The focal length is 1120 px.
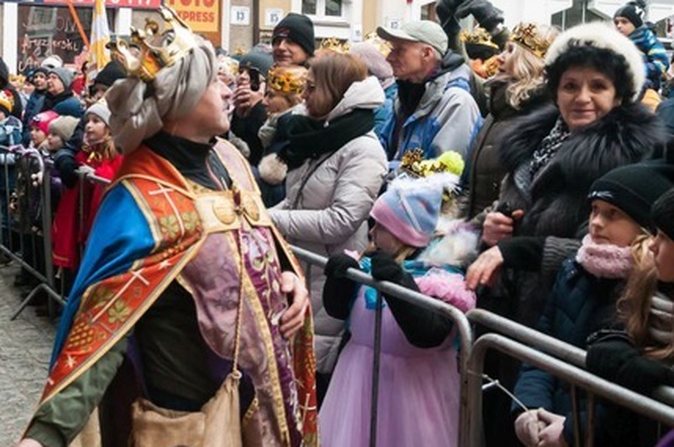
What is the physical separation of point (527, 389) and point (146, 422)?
1.10 m

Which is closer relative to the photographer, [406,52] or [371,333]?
[371,333]

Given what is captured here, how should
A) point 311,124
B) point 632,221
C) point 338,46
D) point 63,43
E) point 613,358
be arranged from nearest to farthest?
point 613,358 → point 632,221 → point 311,124 → point 338,46 → point 63,43

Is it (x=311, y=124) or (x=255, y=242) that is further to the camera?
(x=311, y=124)

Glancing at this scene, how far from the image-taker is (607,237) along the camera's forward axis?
11.5ft

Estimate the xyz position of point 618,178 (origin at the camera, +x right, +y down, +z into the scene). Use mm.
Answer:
(868, -143, 3561)

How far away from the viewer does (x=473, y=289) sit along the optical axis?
4.03 meters

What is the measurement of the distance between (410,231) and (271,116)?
2.56 m

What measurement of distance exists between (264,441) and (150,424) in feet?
1.18

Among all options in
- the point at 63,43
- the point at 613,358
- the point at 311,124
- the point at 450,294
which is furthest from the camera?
the point at 63,43

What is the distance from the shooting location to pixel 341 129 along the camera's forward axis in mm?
4853

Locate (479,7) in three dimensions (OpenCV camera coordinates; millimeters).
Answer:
(952, -1447, 7534)

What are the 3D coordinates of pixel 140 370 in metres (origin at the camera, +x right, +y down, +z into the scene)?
(-0.55, 0.42, 3.16)

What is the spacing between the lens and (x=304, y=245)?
4935 millimetres

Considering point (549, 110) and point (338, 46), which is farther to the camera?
point (338, 46)

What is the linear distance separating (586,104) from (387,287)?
1.10 m

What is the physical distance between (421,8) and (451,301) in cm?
2167

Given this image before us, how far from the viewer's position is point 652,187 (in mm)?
3527

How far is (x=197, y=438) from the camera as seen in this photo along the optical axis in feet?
10.2

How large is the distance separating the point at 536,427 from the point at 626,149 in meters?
1.22

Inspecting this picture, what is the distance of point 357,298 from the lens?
432 centimetres

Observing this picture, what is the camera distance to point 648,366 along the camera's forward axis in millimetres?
2733

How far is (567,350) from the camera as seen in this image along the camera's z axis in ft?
9.84
